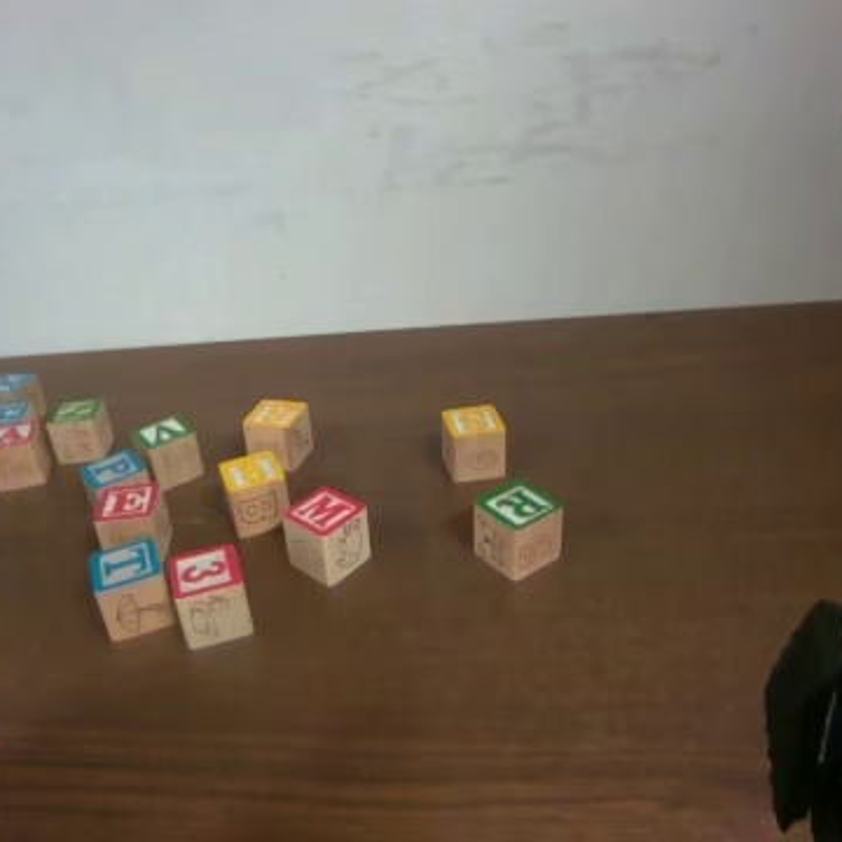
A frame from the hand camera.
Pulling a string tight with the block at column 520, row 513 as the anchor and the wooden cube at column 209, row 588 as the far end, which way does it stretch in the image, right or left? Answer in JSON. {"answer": "left"}
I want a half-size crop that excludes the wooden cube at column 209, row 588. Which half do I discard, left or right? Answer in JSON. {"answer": "left"}
